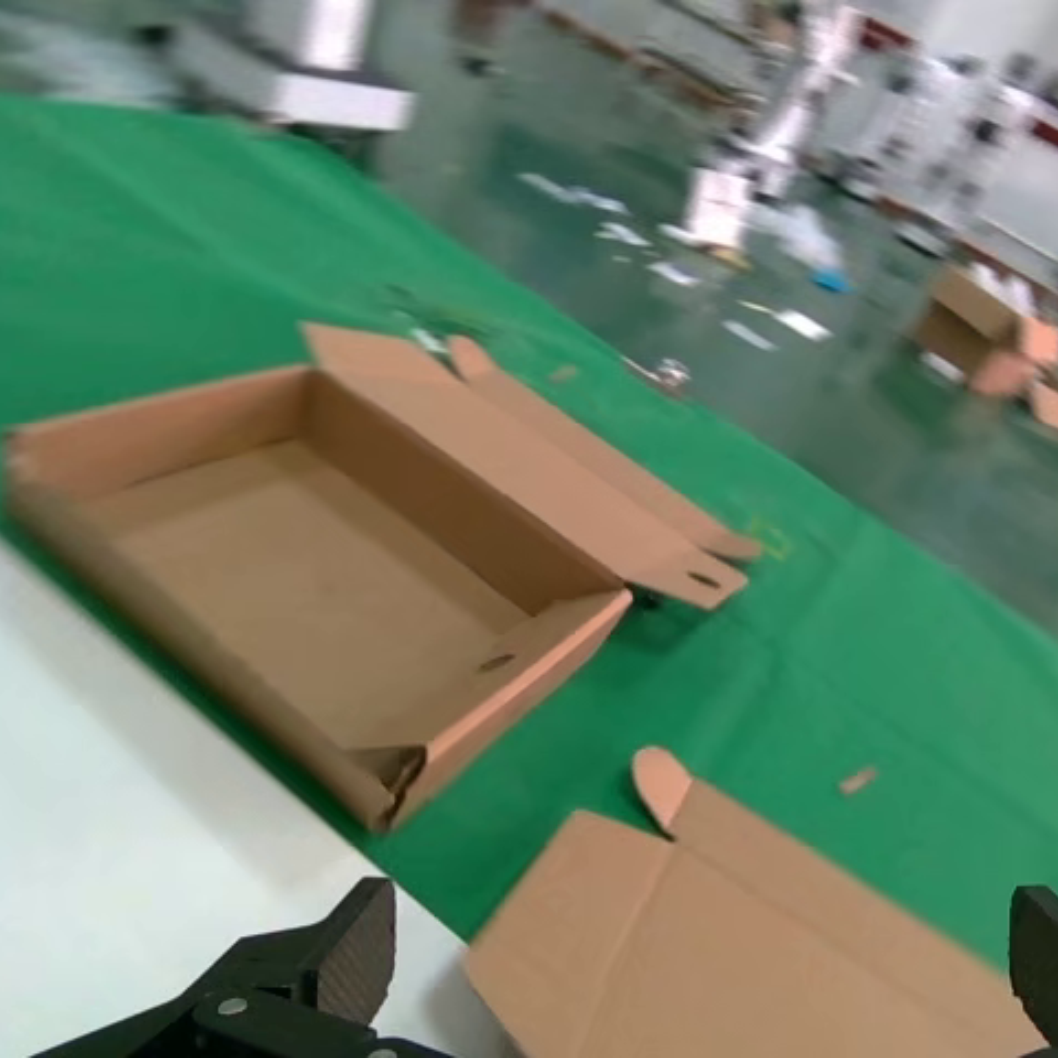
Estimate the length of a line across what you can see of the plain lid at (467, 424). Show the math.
True span ≈ 31.7 cm
Edges: (328, 326), (719, 602)
Span in the image = sqrt((719 - 328)^2 + (602 - 326)^2) = 479 px
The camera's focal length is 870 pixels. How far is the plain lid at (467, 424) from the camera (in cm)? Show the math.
Depth = focal length * true span / span in the image = 870 * 31.7 / 479 = 57.6 cm
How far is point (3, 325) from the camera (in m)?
0.501
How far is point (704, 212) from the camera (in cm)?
394.0
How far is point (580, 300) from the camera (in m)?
3.007
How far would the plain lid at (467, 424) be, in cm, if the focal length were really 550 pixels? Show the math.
Depth = focal length * true span / span in the image = 550 * 31.7 / 479 = 36.4 cm
